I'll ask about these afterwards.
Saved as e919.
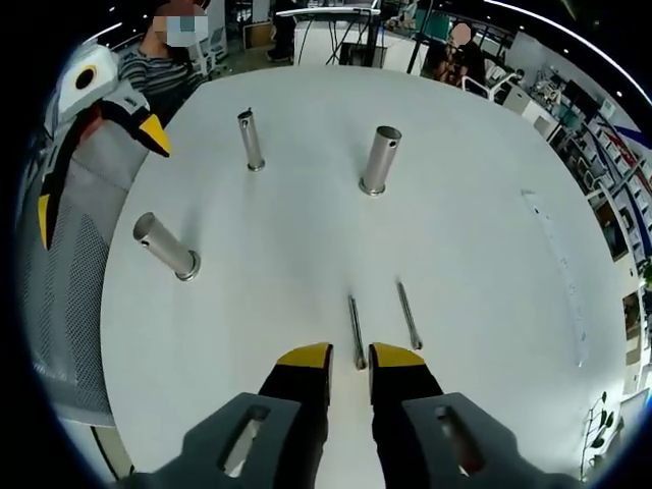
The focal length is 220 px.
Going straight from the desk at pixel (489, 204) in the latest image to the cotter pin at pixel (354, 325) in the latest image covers 21.8 centimetres.
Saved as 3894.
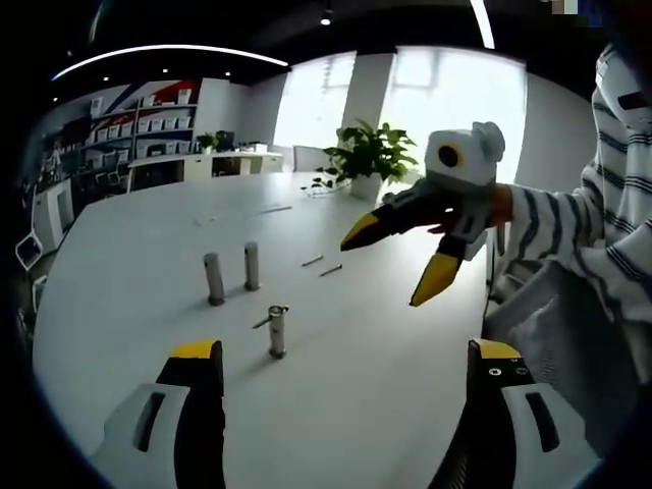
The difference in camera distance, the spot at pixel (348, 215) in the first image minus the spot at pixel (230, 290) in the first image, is 3.9 centimetres.
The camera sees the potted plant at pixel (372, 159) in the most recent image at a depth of 84.0 centimetres.
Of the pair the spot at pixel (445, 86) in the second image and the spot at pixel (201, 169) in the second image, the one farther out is the spot at pixel (201, 169) in the second image.
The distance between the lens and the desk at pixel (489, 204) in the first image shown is 21.6 centimetres.
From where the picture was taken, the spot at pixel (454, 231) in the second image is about 17.5 centimetres away.
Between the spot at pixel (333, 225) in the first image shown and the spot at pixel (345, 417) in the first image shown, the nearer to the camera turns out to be the spot at pixel (345, 417) in the first image shown.
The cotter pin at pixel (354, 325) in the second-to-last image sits 14.1 centimetres from the camera.
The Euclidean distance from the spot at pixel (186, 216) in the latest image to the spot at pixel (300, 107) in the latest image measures 369.8 centimetres.
